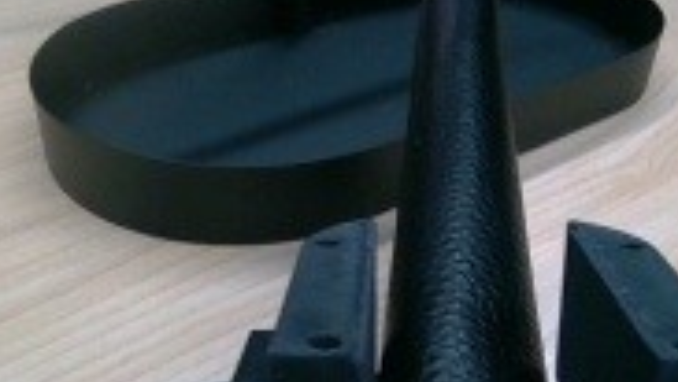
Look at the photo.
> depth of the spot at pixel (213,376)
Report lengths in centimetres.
21.7 cm.
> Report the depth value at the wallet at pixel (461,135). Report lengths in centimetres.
16.6 cm.
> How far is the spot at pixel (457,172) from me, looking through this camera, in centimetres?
15.0 cm.
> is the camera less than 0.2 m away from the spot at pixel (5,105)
No.
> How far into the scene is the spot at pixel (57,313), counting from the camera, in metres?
0.236 m.
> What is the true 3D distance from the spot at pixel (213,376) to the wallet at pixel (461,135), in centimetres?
10.0 cm.
